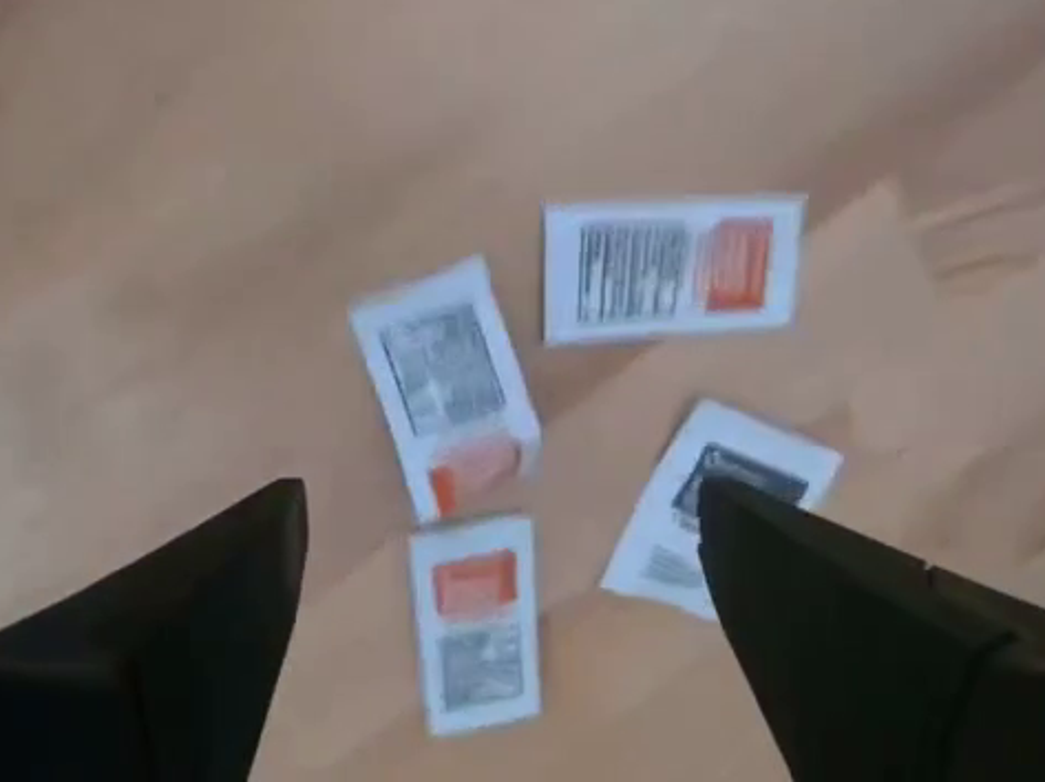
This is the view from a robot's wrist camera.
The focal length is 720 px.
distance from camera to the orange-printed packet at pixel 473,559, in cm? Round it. The camera is 18 centimeters from the orange-printed packet at pixel 473,559.
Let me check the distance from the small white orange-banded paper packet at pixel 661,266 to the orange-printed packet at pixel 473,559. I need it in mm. roughly 85 millimeters
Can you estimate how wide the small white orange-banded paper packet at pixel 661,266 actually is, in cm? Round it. Around 3 centimeters across.
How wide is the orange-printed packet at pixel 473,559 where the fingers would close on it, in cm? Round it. 3 centimeters, roughly.
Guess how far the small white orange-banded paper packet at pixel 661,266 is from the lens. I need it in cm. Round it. Estimated at 17 centimeters.
